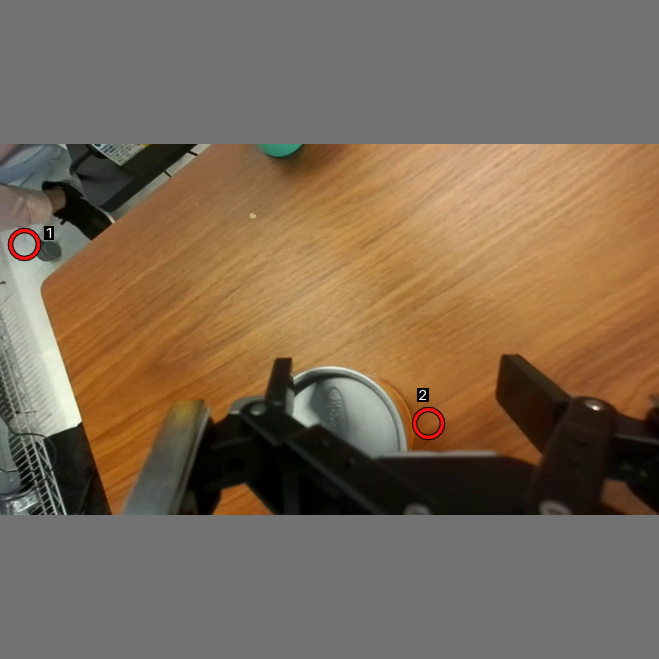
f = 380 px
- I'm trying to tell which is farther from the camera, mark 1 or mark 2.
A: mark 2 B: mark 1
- B
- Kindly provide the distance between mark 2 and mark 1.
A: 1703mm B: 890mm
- A
